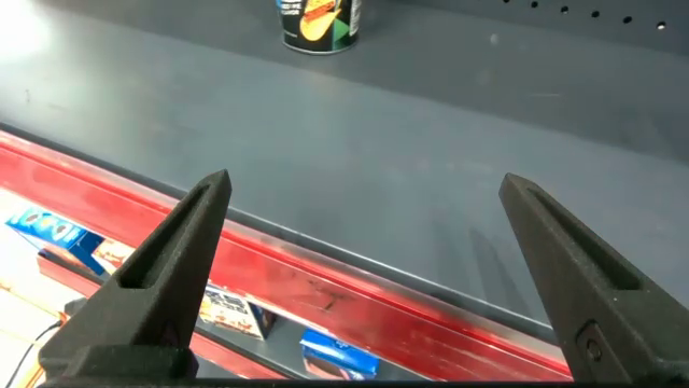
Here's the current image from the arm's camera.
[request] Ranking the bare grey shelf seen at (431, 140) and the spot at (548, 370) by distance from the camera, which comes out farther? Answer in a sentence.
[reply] I'd go with the bare grey shelf seen at (431, 140).
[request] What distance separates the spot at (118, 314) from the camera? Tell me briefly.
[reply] Somewhere near 6.7 centimeters.
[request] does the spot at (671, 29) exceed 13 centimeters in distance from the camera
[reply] Yes.
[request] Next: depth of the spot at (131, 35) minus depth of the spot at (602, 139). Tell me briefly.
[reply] 7.5 centimeters more distance.
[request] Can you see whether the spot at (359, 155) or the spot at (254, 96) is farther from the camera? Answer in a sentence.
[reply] I think the spot at (254, 96).
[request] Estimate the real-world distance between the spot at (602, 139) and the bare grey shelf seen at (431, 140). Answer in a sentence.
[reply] My estimate is 10.7 centimeters.
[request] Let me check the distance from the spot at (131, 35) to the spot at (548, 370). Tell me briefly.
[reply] Estimated: 36.1 centimeters.
